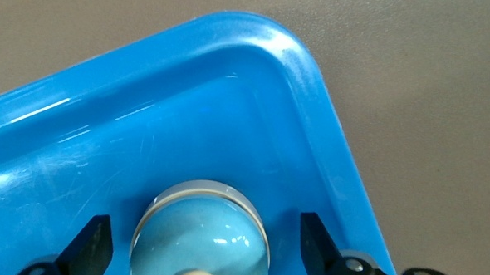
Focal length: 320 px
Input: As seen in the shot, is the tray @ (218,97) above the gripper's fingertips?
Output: Yes.
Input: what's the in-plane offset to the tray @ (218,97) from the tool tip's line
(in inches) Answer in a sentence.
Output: Adjust 0.3 inches right and 2.5 inches up.
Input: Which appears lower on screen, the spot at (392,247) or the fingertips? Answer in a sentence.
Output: The spot at (392,247) is lower in the image.
